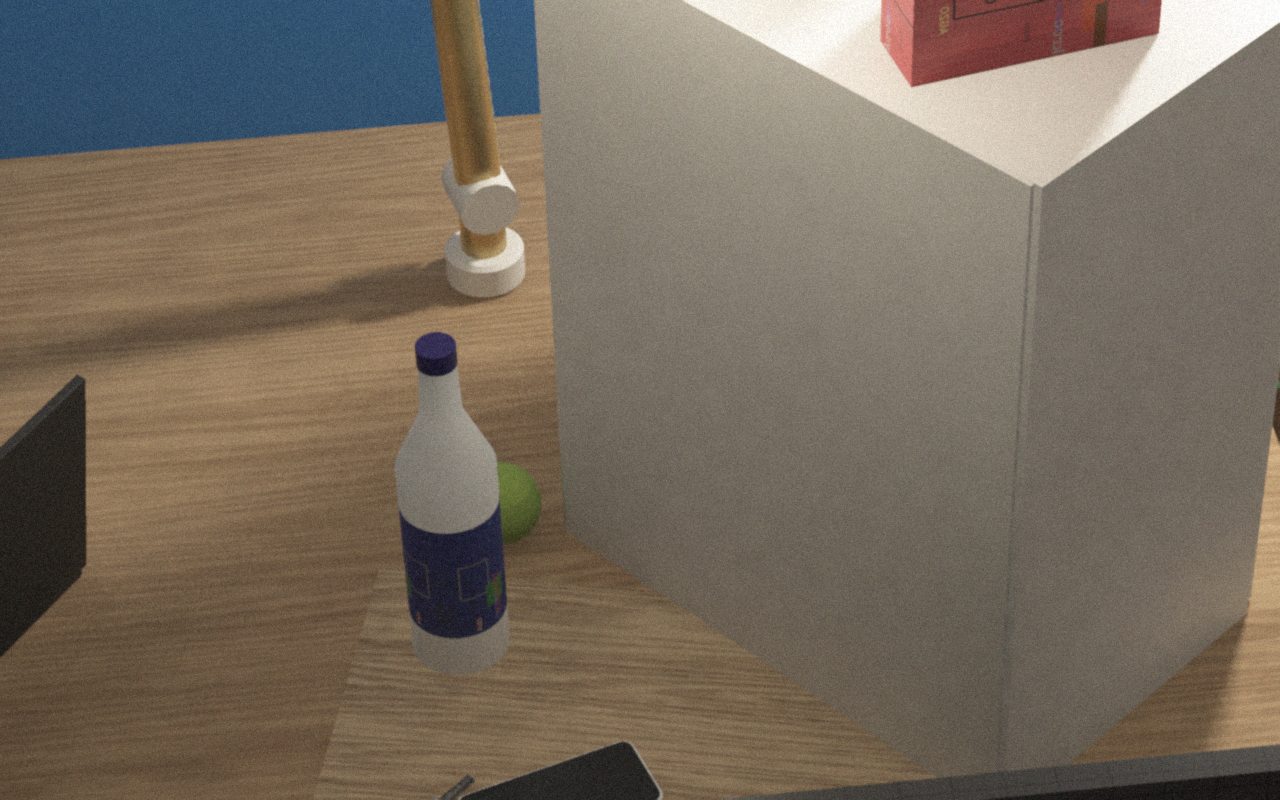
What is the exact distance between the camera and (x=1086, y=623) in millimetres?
2454

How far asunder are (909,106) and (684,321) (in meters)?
0.346

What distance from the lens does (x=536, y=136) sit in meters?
3.153

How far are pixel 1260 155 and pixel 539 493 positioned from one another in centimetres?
69.3

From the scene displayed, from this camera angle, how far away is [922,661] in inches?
97.20

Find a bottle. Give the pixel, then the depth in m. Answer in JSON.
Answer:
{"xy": [450, 524], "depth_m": 2.521}

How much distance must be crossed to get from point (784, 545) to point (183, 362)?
0.653 metres

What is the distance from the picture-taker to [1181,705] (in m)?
2.584

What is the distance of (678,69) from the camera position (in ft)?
7.635

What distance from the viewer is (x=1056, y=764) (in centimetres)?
252.7

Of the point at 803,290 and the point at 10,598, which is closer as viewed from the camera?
the point at 803,290

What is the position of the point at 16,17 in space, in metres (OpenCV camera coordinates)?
(-0.559, -0.343, 3.049)

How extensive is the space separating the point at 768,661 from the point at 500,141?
0.723 meters

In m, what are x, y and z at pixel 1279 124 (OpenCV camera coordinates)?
(0.435, -0.187, 2.314)

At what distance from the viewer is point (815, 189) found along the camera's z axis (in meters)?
2.282

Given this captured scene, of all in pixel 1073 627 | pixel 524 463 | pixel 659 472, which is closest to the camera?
pixel 1073 627

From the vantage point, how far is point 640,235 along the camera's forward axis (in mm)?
2460

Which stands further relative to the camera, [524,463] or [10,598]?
[524,463]
